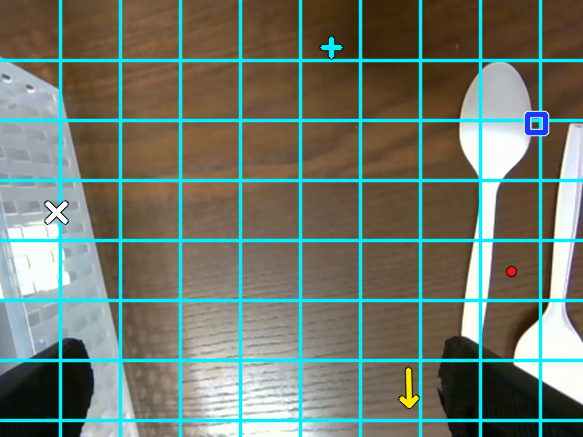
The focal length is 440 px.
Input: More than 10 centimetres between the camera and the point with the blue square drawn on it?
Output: Yes
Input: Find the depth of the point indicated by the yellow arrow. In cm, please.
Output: Approximately 26.1 centimetres.
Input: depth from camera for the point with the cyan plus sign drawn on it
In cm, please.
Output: Close to 25.2 centimetres.
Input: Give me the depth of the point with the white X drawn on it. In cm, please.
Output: It's roughly 23.1 centimetres from the lens.
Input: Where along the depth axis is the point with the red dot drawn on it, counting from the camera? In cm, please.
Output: About 25.2 centimetres from the camera.
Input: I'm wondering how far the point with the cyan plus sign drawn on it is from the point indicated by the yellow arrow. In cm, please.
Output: My estimate is 21.3 centimetres.
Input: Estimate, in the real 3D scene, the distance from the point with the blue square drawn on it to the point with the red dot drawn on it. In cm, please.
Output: approx 8.2 centimetres
